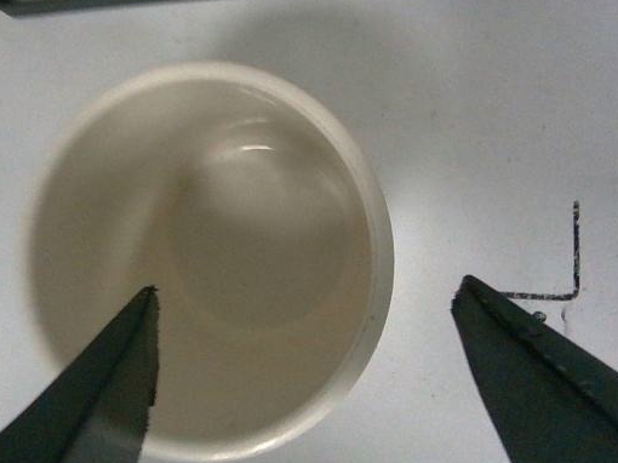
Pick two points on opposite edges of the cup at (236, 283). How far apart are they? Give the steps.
True size ≈ 9.5 cm
Endpoints: (82, 115), (340, 398)
Apparent size = √((340 − 82)² + (398 − 115)²) = 383 px
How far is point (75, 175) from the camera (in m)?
0.13
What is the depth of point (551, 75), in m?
0.18
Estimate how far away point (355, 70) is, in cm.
19.8
